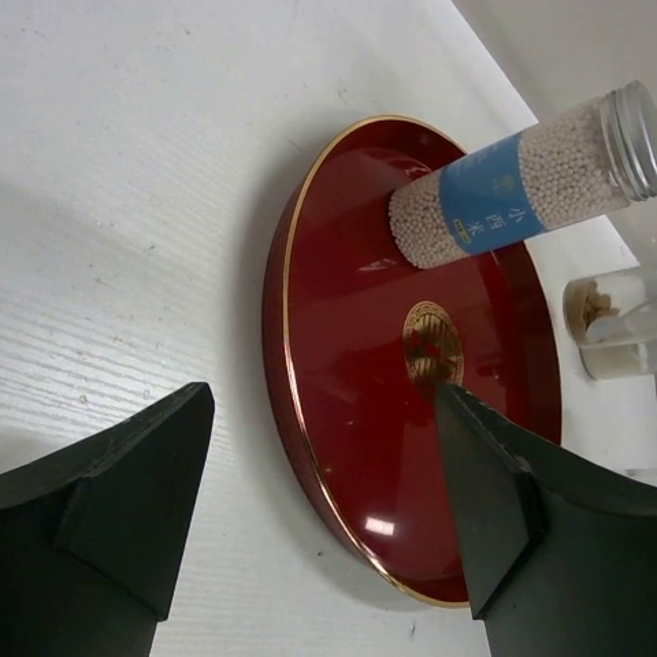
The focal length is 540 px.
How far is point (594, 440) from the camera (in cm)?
55.6
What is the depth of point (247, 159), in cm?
27.0
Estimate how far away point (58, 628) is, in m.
0.074
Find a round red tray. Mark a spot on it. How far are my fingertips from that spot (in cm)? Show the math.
Where the fingertips would meet: at (321, 395), depth ≈ 14.9 cm
Round red tray: at (366, 329), depth ≈ 30.8 cm
Forward = object depth - fingertip depth = 30.8 - 14.9 = 15.9 cm
Right of the fingertips ≈ 2.0 cm
Down from the fingertips ≈ -2.1 cm
Straight-line distance = √(forward² + right² + down²) = √(15.9² + 2.0² + (-2.1)²) = 16.2 cm
